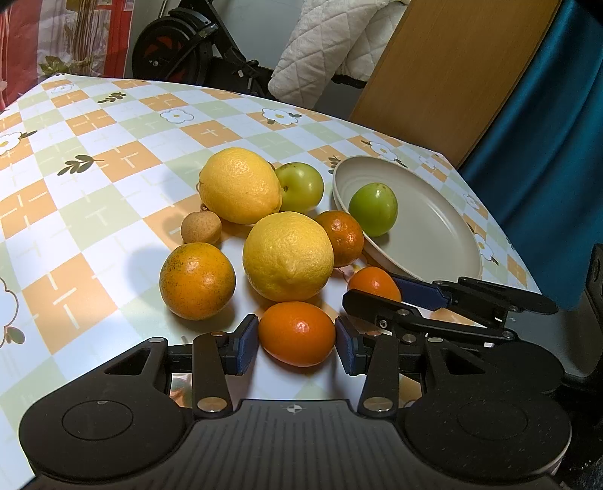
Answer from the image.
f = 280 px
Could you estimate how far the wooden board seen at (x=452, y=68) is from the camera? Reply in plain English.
Somewhere near 467 mm.
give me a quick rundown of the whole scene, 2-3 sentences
A table with a checkered, flower-patterned cloth holds a cluster of yellow, orange, green and brown fruits, with one green fruit on a pale plate. Black gripper jaws in the foreground are around an orange fruit, and a second gripper reaches in from the right. Behind the table are a brown panel, a blue curtain, a white quilted cloth and something with a black wheel.
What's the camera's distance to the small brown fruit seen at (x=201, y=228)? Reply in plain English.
Depth: 181 mm.
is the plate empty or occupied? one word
Occupied
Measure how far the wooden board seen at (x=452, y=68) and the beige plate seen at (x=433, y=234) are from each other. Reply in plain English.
Looks like 477 mm.
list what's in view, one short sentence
Yellow, orange, green and brown fruits, a pale plate, a checkered tablecloth, black grippers, a brown panel, a blue curtain, a wheeled item and a white quilted cloth.
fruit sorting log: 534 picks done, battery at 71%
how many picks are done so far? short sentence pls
534 picks are done so far.
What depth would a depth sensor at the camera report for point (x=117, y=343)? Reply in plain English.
Looks like 133 mm.
